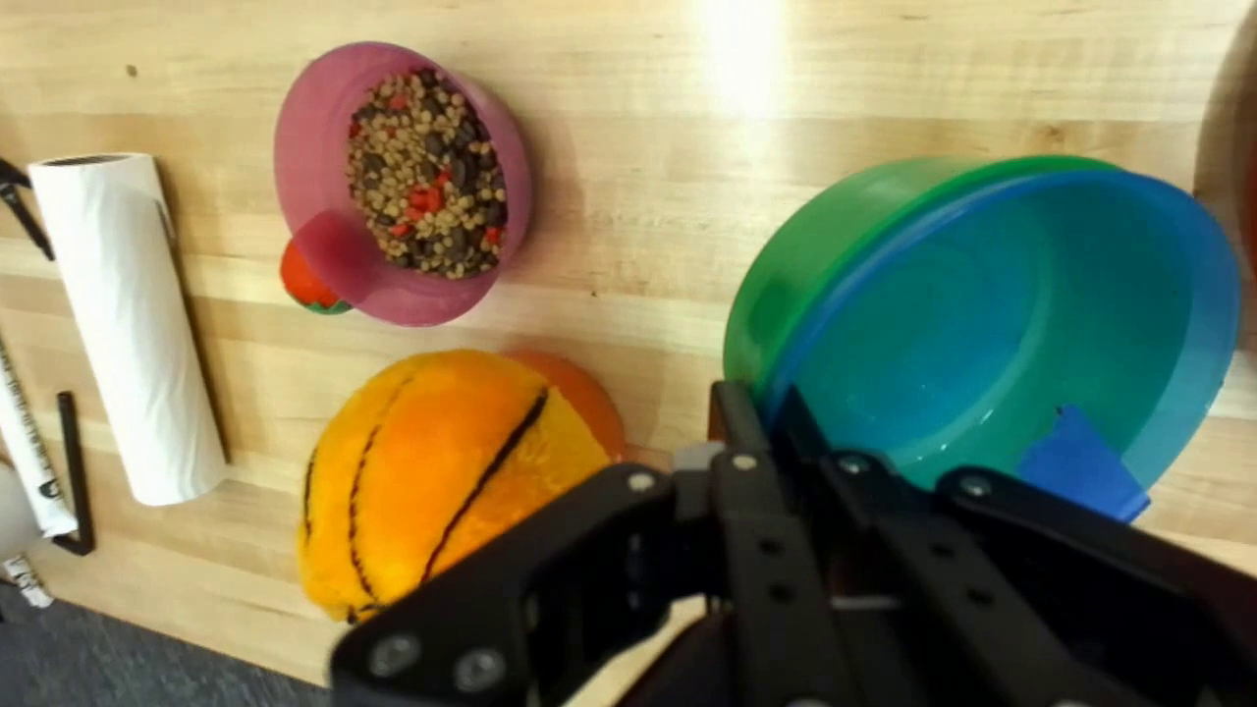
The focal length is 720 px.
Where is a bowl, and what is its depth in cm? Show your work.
Position in the image: (408, 298)
Edges: (337, 293), (455, 74)
Apparent size = √((455 − 337)² + (293 − 74)²) = 249 px
True size ≈ 11.7 cm
Depth = focal length × true size ÷ apparent size = 720 × 11.7 ÷ 249 = 33.8 cm
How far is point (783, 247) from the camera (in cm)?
17.9
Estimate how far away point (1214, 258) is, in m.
0.170
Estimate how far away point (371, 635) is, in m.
0.085
